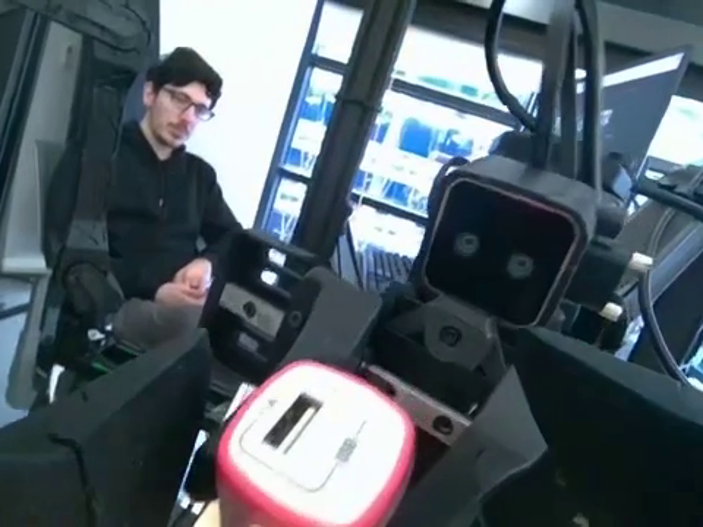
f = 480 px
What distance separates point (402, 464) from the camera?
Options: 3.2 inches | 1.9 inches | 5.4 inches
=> 3.2 inches
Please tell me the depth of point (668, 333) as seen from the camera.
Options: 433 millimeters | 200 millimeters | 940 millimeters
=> 433 millimeters
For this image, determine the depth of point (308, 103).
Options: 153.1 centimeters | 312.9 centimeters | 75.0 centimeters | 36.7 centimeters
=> 312.9 centimeters
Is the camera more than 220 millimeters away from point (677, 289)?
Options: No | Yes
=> Yes
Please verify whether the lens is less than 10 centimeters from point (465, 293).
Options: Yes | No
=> No
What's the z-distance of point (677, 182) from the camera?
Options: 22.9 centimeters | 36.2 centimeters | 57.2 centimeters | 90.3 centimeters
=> 36.2 centimeters
